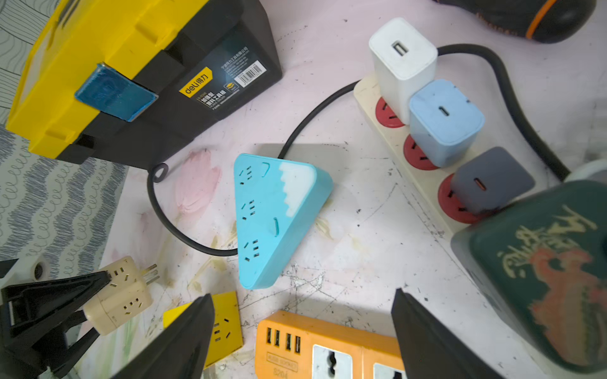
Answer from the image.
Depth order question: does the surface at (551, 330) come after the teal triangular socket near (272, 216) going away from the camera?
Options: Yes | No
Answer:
No
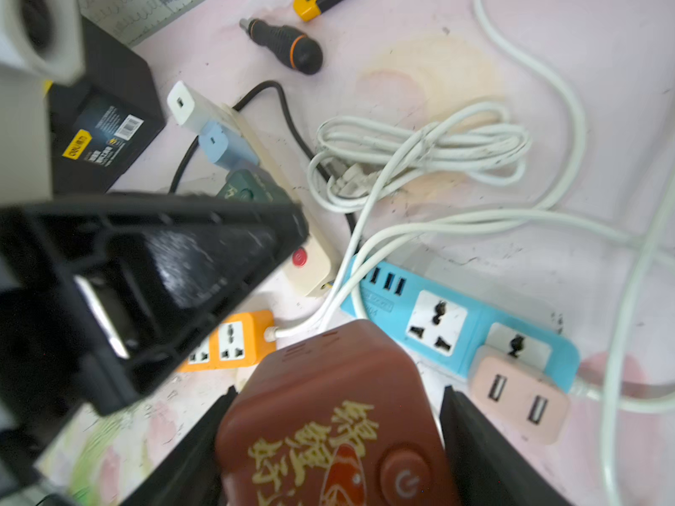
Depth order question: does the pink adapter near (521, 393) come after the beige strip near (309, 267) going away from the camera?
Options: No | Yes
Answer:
No
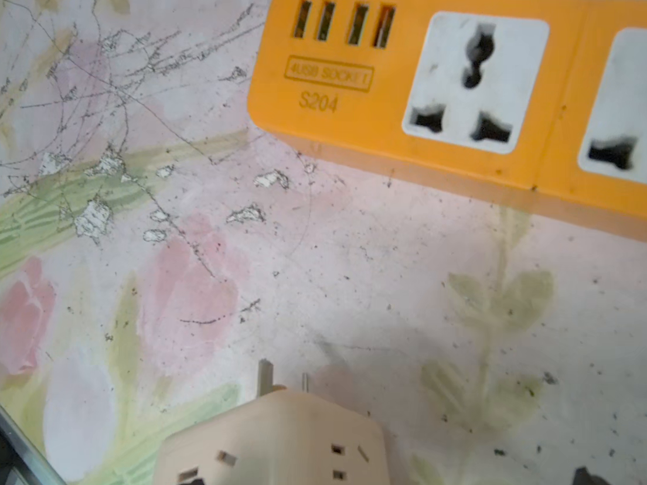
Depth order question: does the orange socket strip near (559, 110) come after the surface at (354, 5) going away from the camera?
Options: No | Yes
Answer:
No
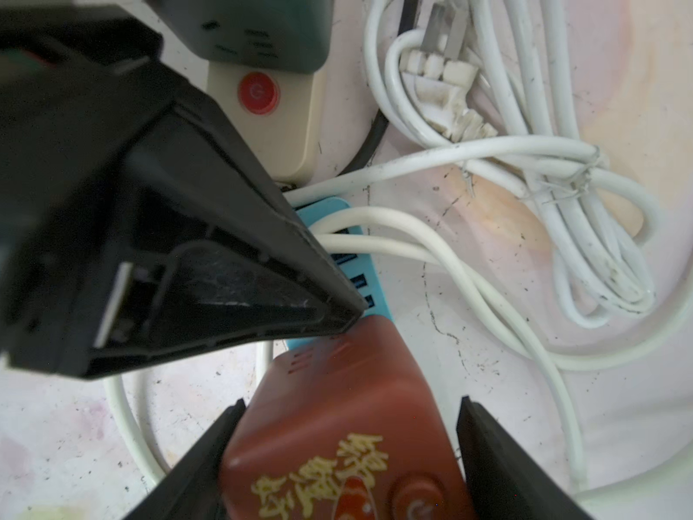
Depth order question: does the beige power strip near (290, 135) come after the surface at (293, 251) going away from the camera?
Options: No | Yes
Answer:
Yes
